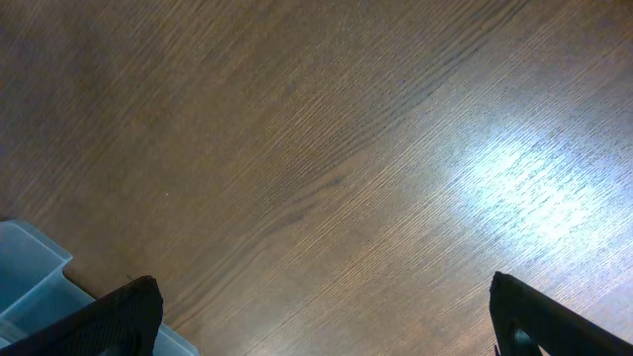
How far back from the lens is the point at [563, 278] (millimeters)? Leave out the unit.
326
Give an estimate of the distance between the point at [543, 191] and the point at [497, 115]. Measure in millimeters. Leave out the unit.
89
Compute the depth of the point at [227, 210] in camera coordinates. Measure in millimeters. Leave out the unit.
306
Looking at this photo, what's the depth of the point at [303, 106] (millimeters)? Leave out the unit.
281
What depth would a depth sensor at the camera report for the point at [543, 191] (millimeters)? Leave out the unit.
302
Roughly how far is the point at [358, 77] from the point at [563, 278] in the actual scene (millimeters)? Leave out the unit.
293
